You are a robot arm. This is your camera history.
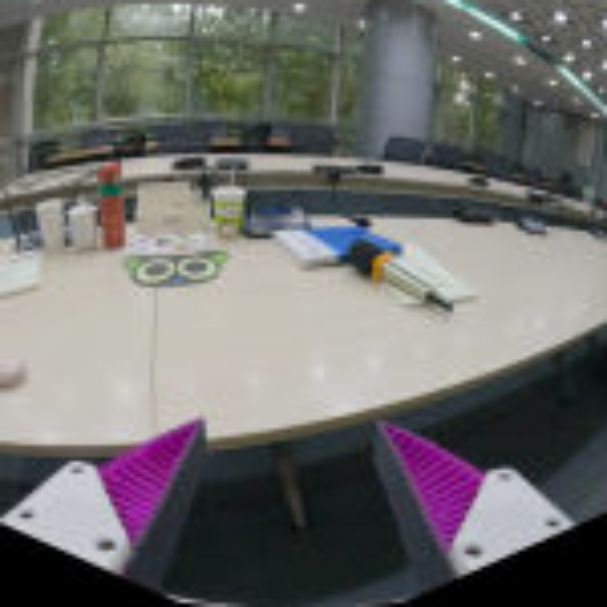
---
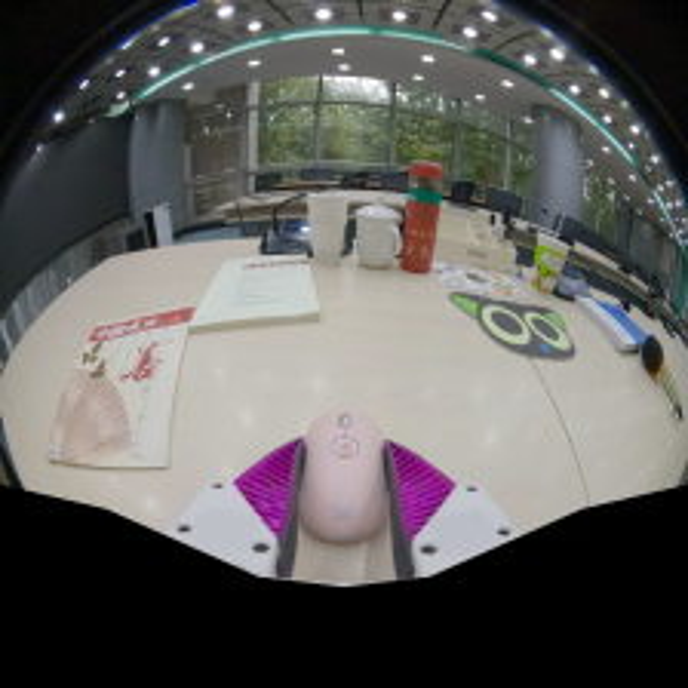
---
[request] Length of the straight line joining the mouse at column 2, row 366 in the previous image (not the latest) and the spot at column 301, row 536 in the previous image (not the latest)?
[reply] 95.9 cm
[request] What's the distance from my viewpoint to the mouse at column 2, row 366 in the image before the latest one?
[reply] 36.4 cm
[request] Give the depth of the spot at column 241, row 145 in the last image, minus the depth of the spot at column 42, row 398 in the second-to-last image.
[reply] 335.2 cm
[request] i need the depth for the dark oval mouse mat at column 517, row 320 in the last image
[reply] 37.3 cm
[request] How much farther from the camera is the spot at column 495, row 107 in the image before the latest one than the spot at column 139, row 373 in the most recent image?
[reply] 631.1 cm
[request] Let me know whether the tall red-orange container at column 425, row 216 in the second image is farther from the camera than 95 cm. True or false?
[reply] false
